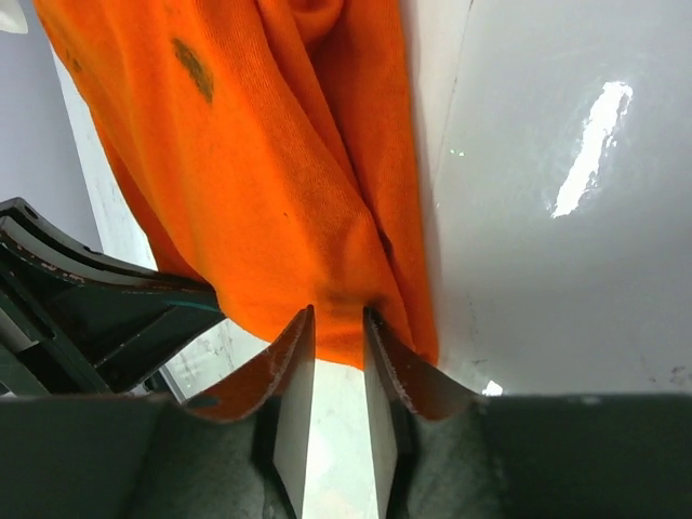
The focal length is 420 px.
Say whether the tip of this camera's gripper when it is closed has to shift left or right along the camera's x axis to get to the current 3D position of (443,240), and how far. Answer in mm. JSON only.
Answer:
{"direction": "right", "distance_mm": 31}

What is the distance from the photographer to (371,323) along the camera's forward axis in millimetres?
126

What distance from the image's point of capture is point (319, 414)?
222 mm

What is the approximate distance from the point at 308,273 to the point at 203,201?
0.055 metres

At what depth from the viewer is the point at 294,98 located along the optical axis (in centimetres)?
12.3

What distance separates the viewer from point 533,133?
0.309ft

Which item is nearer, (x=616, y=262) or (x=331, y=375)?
(x=616, y=262)

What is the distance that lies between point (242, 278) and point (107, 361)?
0.099 meters

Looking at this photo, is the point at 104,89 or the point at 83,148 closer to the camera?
the point at 104,89

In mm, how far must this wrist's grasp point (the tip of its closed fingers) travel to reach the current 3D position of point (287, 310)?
30

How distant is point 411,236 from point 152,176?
12.3 centimetres

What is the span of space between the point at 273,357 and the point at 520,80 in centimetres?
8.4

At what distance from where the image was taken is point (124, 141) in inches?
7.69

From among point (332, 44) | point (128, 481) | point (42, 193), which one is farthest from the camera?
point (42, 193)

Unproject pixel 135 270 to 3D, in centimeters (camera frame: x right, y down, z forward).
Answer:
(-11.3, 0.6, 22.8)

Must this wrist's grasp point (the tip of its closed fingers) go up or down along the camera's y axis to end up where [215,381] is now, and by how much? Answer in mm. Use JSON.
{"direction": "down", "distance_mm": 83}

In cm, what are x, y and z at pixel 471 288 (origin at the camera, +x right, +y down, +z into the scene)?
(3.6, 0.8, 12.0)

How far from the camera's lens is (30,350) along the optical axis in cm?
18.6

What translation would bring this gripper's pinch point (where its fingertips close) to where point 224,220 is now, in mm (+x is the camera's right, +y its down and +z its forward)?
(-44, -36, 13)

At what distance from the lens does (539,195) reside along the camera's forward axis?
0.319 ft

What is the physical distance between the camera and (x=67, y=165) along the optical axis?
0.624 m

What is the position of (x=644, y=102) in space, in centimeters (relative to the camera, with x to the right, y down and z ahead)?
(5.5, -2.9, 7.7)

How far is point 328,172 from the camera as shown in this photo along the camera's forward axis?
125mm

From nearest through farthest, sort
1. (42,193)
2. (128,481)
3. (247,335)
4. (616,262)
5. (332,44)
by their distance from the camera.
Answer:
(128,481) → (616,262) → (332,44) → (247,335) → (42,193)

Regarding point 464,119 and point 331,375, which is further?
point 331,375

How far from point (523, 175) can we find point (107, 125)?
18.9 centimetres
